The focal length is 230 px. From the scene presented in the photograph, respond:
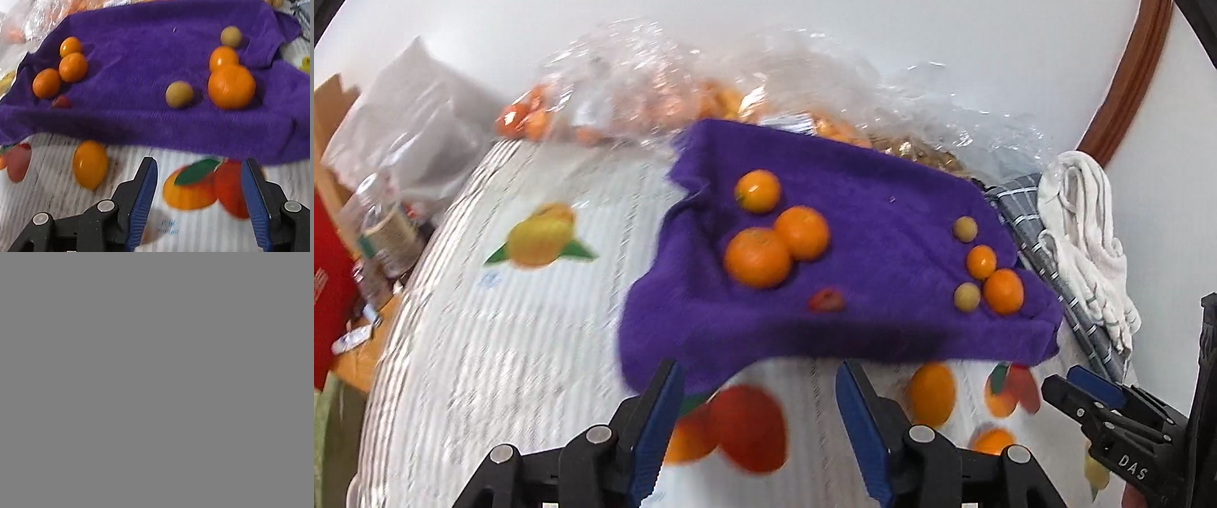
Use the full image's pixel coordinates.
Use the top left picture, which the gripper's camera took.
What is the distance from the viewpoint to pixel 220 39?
0.243 metres

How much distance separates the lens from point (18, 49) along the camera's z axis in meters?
0.408

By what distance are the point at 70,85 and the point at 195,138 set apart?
0.608 ft

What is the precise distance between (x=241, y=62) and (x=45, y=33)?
0.351 m

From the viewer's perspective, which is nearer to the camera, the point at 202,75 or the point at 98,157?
the point at 98,157

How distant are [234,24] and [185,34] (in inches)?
2.68

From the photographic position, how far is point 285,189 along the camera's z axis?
150 mm

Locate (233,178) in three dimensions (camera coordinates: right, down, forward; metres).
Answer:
(0.061, 0.043, 0.169)

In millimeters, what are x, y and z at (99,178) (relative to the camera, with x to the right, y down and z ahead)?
(-48, 44, 183)

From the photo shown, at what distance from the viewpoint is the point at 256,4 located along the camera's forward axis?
0.245 metres

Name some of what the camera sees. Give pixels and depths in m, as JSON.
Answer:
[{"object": "small red fruit", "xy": [61, 102], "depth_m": 0.236}, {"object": "smaller orange", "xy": [223, 58], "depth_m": 0.204}, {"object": "large orange", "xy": [231, 86], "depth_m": 0.177}, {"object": "tan round fruit", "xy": [179, 94], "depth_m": 0.203}, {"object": "purple towel", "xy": [135, 120], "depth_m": 0.183}]

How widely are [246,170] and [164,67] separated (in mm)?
180

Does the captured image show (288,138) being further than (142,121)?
No

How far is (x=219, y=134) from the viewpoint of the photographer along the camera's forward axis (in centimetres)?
16.7

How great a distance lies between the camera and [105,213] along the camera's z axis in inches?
3.08

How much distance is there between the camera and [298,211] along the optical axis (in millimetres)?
66

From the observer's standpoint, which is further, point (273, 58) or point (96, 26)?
point (96, 26)

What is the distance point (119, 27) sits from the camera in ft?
1.068
